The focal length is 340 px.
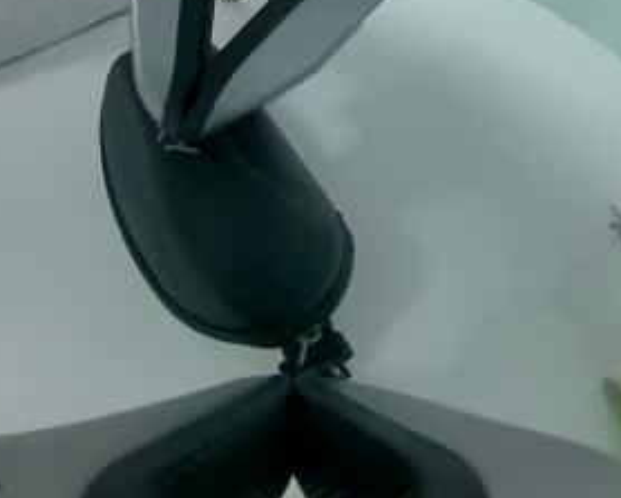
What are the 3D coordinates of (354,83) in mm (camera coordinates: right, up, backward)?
(33, 122, -232)

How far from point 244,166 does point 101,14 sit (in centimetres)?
28.5

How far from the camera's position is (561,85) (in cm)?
30.0

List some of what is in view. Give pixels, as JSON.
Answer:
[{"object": "glasses case", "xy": [231, 226]}]

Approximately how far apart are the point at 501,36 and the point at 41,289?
49.5 cm

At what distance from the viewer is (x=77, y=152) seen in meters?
0.167

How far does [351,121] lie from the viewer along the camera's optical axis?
0.211 m

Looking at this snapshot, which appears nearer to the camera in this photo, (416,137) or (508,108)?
(416,137)

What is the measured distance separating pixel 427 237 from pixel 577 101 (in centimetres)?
28.9

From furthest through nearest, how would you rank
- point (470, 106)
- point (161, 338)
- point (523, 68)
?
point (523, 68) > point (470, 106) > point (161, 338)

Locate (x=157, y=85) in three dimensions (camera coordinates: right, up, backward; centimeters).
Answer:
(-4.2, 4.4, -8.1)

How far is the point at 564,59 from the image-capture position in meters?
0.345

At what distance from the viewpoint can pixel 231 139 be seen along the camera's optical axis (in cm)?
10.8

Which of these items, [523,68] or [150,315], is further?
[523,68]

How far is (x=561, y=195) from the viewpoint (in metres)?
0.210

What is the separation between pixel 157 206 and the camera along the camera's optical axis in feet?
0.327

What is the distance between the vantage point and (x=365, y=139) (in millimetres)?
204
